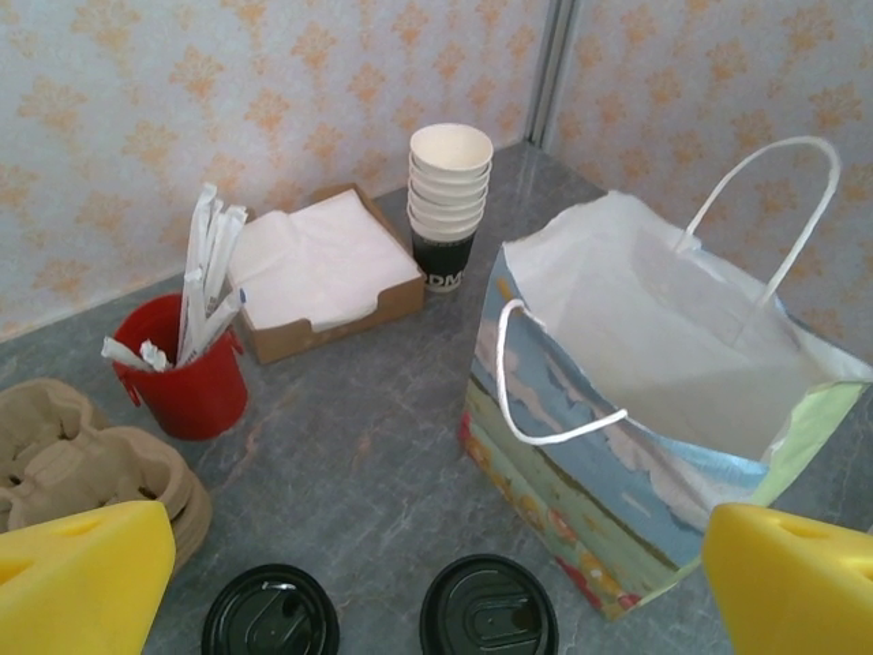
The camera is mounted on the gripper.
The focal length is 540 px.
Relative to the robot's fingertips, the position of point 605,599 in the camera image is lower.
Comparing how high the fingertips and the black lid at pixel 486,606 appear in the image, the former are higher.
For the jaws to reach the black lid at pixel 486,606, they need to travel 1 inch to the right, 9 inches down and 6 inches forward.
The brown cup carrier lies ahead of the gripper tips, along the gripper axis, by 10 inches.
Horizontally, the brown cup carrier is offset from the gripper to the left.
